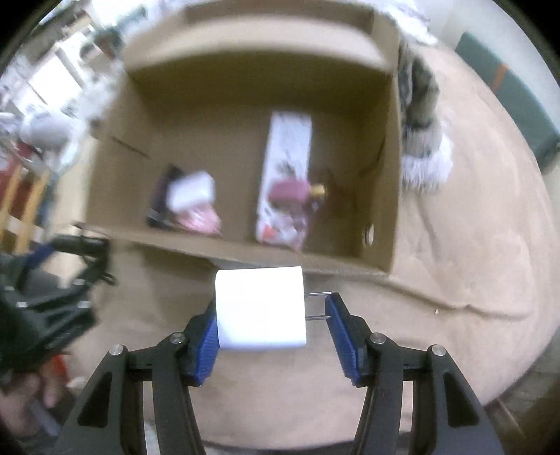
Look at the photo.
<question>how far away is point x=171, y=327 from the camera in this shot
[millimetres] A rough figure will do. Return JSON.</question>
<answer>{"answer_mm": 212}</answer>
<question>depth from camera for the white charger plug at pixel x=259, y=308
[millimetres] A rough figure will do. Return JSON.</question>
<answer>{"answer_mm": 93}</answer>
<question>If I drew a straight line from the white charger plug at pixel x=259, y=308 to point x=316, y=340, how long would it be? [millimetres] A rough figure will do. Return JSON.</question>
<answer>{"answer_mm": 149}</answer>
